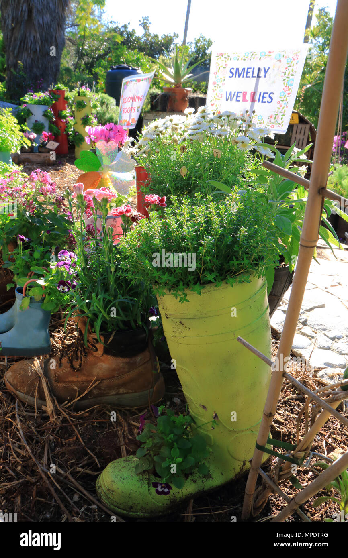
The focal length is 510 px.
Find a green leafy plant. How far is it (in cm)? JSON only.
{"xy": [206, 240], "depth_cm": 75.7}
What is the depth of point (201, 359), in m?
0.811
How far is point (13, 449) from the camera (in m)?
0.947
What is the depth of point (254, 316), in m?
0.823
